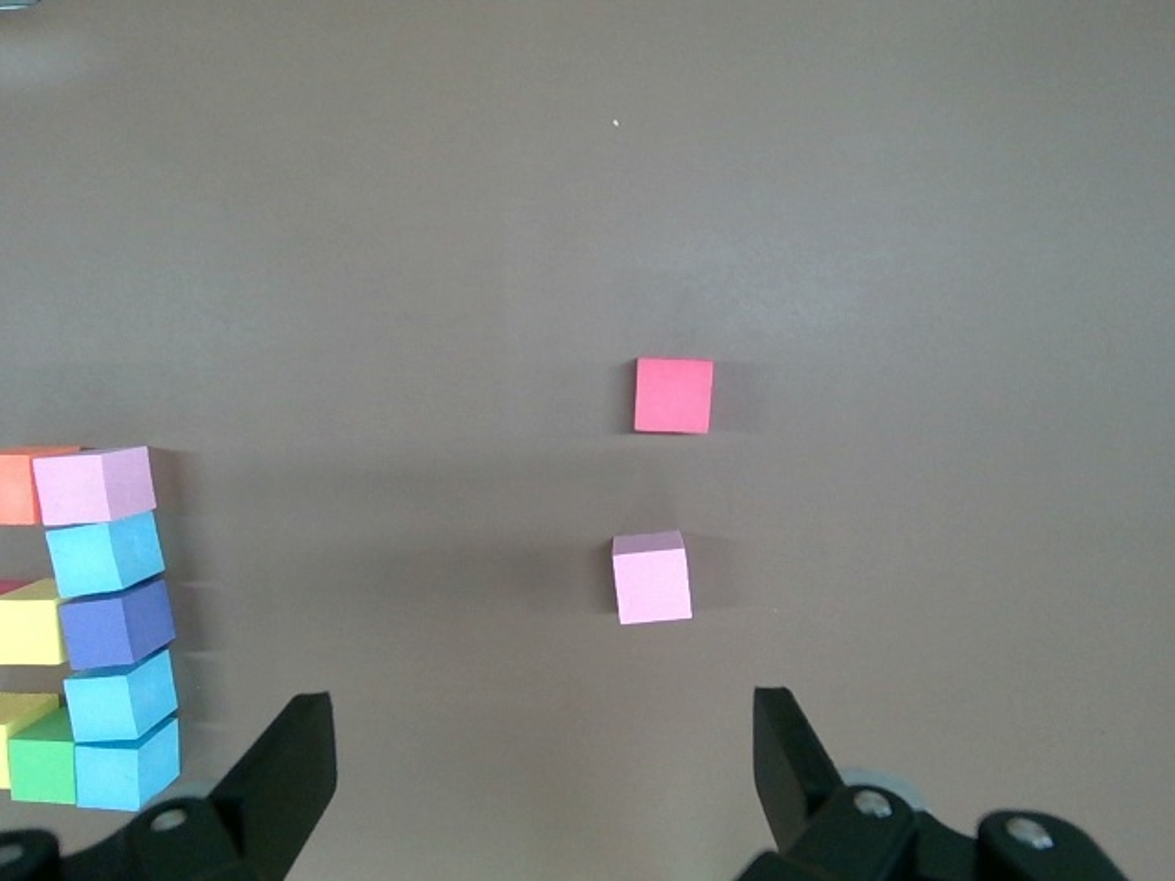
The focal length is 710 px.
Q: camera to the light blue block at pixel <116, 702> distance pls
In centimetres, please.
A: 63.0 centimetres
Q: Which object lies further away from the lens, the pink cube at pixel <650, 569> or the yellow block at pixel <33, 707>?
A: the yellow block
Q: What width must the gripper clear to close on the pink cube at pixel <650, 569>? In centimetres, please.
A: 6.1 centimetres
